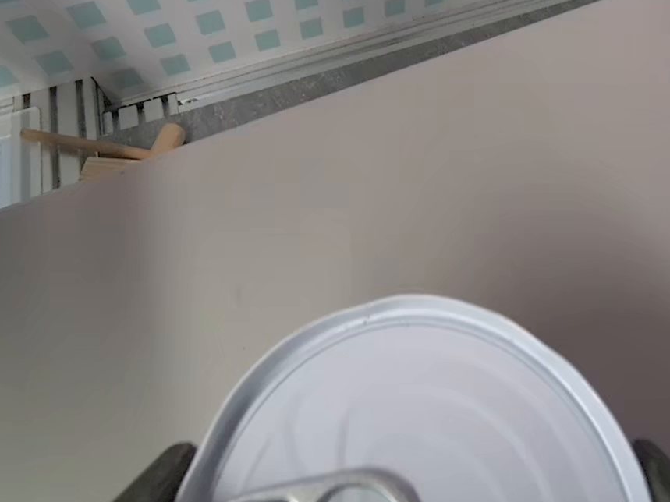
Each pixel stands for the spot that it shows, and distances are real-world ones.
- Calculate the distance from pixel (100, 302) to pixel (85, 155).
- about 53.4 cm
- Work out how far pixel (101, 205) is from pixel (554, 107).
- about 15.9 cm
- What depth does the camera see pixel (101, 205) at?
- about 18.5 cm
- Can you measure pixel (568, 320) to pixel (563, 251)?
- about 2.1 cm
